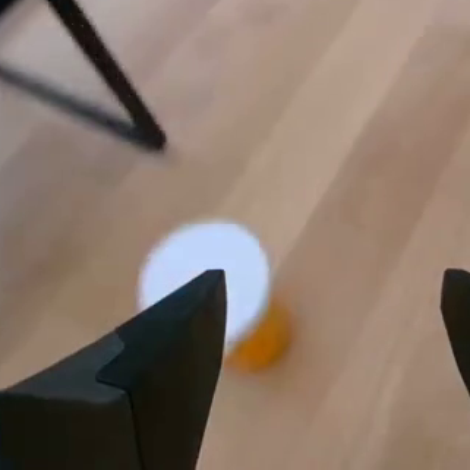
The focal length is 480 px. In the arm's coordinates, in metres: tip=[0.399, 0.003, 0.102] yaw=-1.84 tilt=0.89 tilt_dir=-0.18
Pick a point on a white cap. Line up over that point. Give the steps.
White cap: at (210, 245)
Where the gripper would land: (340, 381)
Offset right in the picture: about -0.041 m
Offset up in the picture: about 0.033 m
Picture right, in the arm's axes = (cos(yaw), sin(yaw)) = (cos(-1.84), sin(-1.84)) = (-0.266, -0.964)
Picture up, in the arm's axes = (-sin(yaw), cos(yaw)) = (0.964, -0.266)
Move = offset right * picture right + offset up * picture up = -0.041 * (-0.266, -0.964) + 0.033 * (0.964, -0.266) = (0.043, 0.031) m
New position = tip + move = (0.399, 0.003) + (0.043, 0.031) = (0.442, 0.034) m
Length of the move = sqrt(0.043^2 + 0.031^2) = 0.053 m
Lined up already (within 0.02 m)? 0.053 >= 0.02, so no
